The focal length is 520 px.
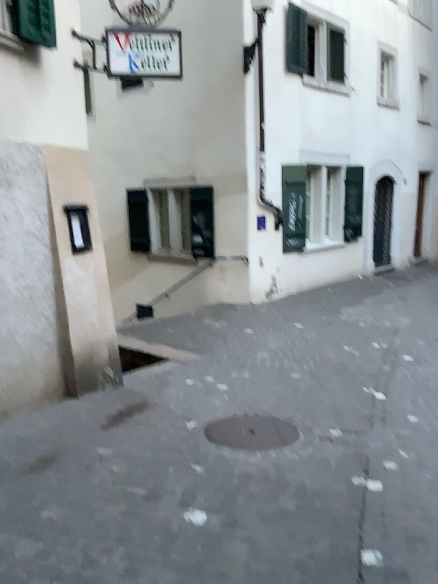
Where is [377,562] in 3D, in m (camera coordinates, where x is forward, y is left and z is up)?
(2.32, -0.70, -1.20)

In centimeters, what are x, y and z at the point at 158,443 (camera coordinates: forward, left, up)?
(362, 42, -105)

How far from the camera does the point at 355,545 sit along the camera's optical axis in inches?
96.2

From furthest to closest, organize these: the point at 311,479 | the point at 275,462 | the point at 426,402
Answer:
the point at 426,402 → the point at 275,462 → the point at 311,479

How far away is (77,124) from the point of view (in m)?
4.89

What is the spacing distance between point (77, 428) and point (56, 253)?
5.02ft

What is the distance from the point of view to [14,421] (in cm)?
387

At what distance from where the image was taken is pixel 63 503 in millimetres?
2695

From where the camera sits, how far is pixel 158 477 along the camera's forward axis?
3.08 m

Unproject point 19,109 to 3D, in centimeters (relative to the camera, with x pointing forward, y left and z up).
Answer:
(395, 153, 140)

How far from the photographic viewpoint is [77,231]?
4.79 meters

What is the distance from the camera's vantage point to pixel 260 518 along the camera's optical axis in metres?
2.64

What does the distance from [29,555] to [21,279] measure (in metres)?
2.29

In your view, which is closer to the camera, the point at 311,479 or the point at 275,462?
the point at 311,479

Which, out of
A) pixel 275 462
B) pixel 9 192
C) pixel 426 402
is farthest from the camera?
pixel 426 402

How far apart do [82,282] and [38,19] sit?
7.19ft

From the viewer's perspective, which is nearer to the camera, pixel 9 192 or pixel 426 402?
pixel 9 192

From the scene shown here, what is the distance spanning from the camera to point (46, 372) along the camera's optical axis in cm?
438

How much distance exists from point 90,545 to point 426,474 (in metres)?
2.07

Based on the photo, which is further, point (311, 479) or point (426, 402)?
point (426, 402)

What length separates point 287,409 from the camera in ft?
14.7

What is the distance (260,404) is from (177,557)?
2.42 meters

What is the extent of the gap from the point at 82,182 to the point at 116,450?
2630 millimetres
